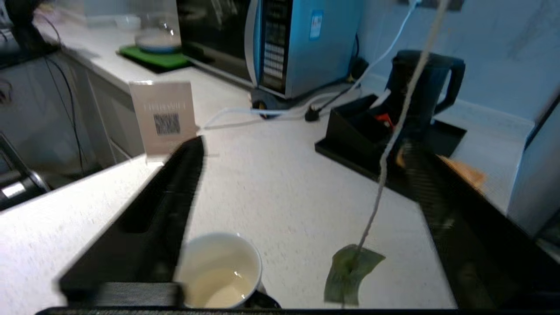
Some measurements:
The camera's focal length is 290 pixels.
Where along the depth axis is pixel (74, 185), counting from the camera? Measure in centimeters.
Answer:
about 48.6 centimeters
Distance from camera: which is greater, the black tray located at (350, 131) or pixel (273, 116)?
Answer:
pixel (273, 116)
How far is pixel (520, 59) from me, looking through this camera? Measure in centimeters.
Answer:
about 68.8 centimeters
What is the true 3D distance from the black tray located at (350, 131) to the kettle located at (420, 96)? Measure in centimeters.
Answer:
about 19.3 centimeters
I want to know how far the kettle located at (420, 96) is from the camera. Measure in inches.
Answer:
about 24.5 inches
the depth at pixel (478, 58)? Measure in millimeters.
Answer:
about 740 millimeters
